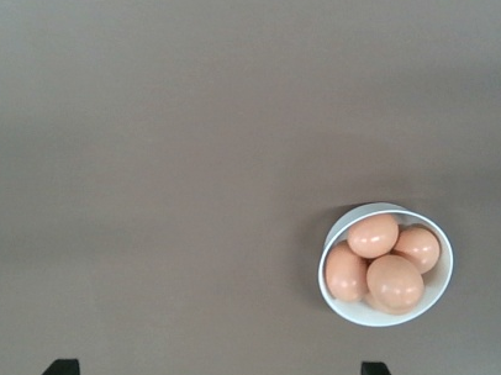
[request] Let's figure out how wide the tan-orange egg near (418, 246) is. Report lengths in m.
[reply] 0.039
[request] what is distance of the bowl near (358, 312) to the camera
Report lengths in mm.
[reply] 446
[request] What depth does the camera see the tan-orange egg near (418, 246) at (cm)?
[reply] 42.1
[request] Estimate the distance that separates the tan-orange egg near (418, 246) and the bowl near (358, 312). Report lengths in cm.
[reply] 8.4
